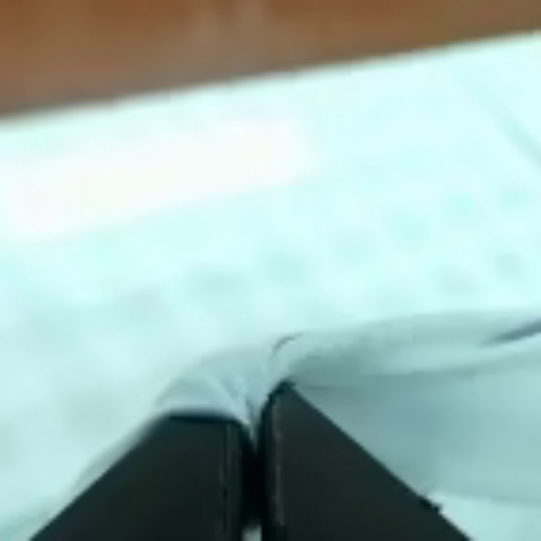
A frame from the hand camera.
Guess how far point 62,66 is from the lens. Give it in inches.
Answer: About 32.8 inches
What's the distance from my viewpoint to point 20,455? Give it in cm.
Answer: About 62.5 centimeters
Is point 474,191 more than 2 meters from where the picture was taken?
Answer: No
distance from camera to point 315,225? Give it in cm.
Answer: About 84.5 centimeters
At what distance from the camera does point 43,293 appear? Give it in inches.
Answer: About 27.9 inches
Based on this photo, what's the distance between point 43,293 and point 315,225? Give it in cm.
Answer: About 26.5 centimeters
